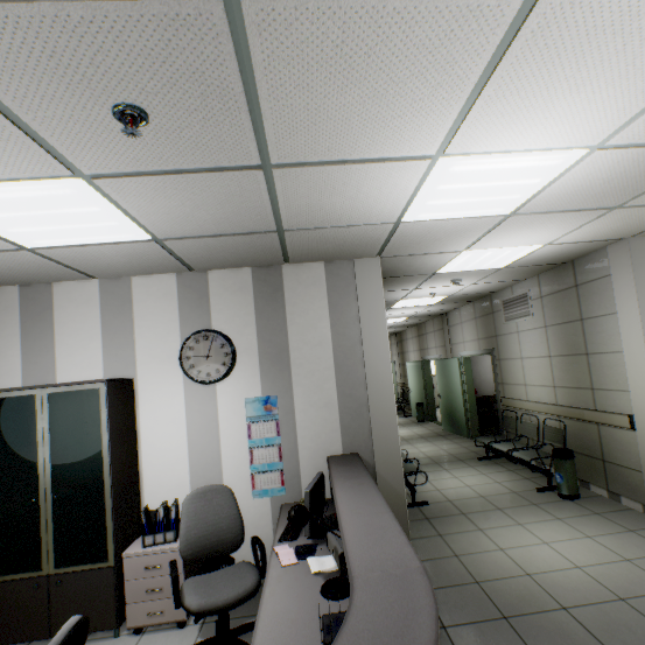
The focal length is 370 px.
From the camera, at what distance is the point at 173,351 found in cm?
401

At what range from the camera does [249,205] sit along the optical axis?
2.65 metres

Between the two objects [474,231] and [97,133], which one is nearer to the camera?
[97,133]

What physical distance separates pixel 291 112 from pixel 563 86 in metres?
1.26

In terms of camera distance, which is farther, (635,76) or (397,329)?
(397,329)

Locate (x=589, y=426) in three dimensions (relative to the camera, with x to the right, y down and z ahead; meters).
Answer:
(3.80, 1.48, 5.10)

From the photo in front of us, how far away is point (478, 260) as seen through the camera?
4740mm

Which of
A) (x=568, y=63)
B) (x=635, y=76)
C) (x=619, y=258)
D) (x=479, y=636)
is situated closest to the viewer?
(x=568, y=63)

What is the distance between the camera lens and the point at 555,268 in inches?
221

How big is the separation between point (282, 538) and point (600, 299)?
482 cm

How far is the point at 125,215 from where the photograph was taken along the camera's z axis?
105 inches

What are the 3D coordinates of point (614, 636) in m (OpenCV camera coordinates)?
(2.10, 2.26, 2.51)

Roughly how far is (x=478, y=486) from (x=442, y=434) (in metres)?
4.35

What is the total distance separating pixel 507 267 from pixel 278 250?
11.6 ft

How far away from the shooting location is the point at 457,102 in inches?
69.6

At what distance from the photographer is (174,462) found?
3861mm

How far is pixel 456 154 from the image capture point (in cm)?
224

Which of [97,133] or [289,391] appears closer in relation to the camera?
[97,133]

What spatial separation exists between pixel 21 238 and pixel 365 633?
3333 mm

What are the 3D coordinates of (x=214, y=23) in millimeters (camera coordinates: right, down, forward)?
(-357, -990, 1300)

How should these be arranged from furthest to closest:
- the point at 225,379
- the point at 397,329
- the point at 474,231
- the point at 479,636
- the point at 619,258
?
the point at 397,329
the point at 619,258
the point at 225,379
the point at 474,231
the point at 479,636

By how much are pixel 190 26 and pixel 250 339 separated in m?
3.00

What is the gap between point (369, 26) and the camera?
1.35m
